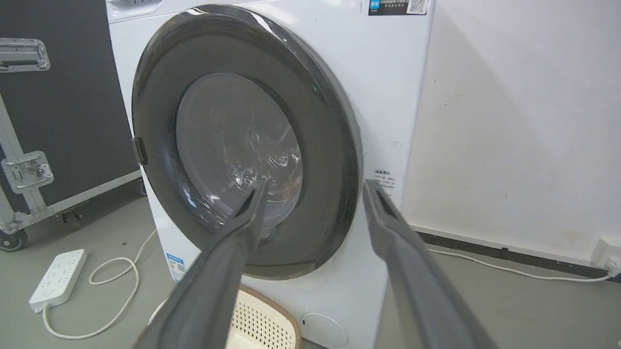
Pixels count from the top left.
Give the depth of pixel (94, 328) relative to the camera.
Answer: around 61.4 cm
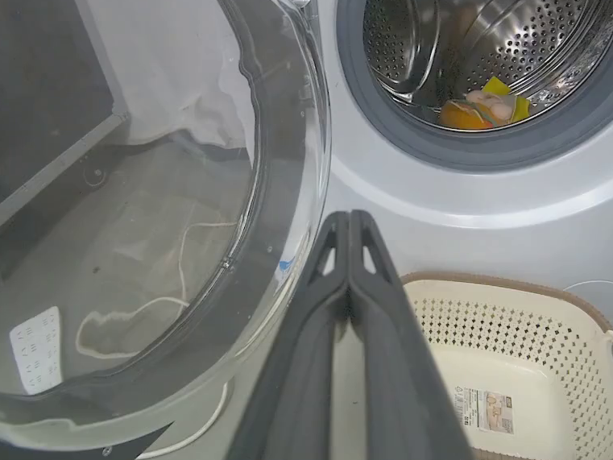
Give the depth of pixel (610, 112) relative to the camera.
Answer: around 39.2 cm
